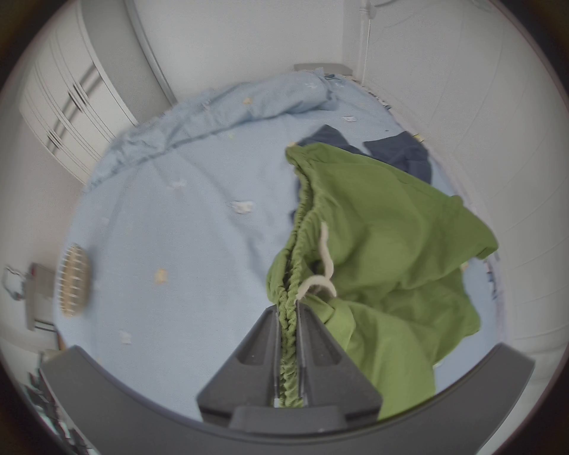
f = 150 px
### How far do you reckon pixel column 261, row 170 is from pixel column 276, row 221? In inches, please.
Roughly 5.4 inches

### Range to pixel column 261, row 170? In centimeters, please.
Roughly 33.4 centimeters

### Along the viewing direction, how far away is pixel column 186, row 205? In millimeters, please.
Roughly 321 millimeters

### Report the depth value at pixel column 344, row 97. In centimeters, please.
Roughly 47.1 centimeters

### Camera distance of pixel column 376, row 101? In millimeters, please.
Roughly 441 millimeters

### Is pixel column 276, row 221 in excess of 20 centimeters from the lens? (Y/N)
Y

